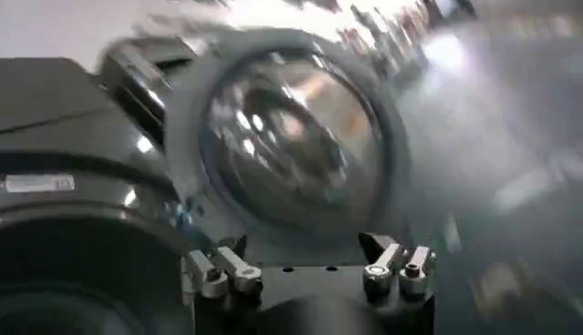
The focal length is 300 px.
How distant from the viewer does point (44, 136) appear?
1.589ft

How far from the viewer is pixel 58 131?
50.6cm

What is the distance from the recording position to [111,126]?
0.587 m

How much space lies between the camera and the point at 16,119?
47.1 centimetres

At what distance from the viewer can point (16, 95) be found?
495mm

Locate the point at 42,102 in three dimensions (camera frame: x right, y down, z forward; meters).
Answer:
(-0.430, -0.114, 0.519)

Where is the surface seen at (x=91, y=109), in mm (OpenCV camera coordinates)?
(-386, -114, 582)

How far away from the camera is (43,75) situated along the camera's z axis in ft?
1.820

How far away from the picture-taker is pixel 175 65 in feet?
2.754

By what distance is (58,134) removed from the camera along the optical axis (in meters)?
0.503

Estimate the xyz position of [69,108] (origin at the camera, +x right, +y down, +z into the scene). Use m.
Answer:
(-0.405, -0.109, 0.549)

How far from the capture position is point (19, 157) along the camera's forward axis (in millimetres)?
447
